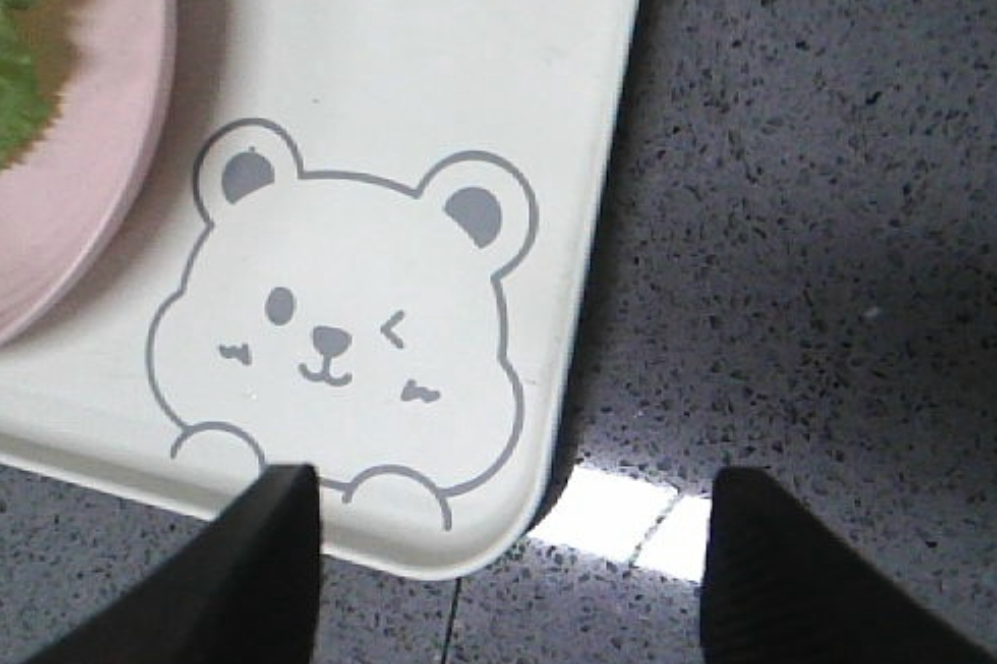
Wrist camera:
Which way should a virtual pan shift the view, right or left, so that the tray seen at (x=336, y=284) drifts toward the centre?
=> left
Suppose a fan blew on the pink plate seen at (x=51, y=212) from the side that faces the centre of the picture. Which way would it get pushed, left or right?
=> left
